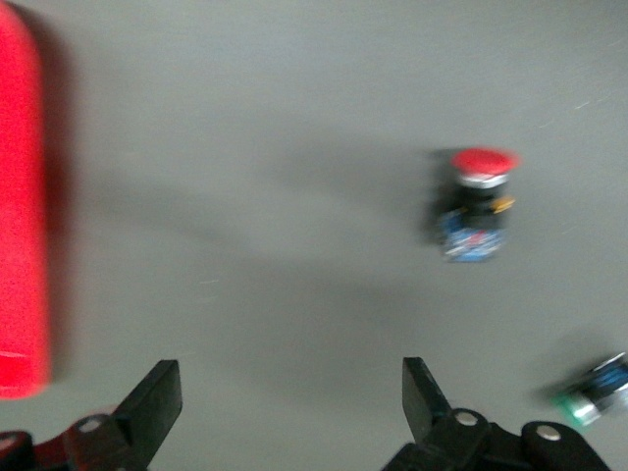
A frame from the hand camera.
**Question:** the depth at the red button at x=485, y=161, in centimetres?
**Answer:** 25.9

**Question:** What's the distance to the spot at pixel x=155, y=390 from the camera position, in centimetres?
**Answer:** 12.8

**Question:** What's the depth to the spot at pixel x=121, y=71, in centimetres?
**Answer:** 25.1

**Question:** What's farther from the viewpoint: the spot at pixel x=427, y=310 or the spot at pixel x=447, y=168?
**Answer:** spot at pixel x=427, y=310

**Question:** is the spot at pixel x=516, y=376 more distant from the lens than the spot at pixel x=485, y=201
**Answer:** yes

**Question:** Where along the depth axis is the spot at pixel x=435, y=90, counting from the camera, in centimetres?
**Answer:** 25.7

